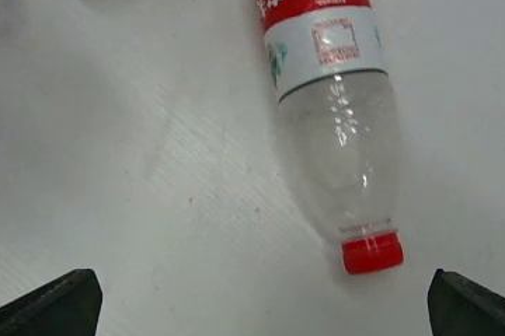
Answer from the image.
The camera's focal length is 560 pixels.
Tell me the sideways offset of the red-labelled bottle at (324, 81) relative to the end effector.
That's 1.2 in to the right.
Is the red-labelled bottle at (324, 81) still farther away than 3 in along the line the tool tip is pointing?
yes
